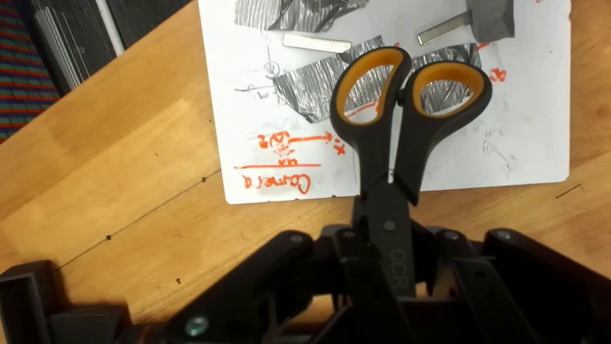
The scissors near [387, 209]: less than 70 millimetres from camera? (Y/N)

N.

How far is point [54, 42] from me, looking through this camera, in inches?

47.7 inches.

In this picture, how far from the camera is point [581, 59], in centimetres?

27.6 centimetres.

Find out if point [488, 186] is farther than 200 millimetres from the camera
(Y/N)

Y.

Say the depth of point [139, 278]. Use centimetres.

37.6 centimetres.

